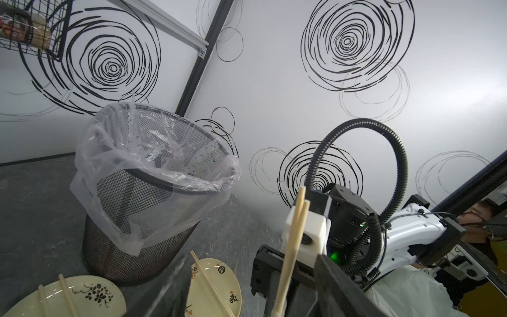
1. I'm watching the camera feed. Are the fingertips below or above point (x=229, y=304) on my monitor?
above
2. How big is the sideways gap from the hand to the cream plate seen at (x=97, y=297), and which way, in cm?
26.9 centimeters to the left
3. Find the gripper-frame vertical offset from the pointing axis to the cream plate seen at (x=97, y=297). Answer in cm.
25.2 centimeters down
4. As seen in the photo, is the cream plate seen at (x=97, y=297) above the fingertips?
no
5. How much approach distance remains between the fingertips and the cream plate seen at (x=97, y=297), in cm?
11.2 centimeters
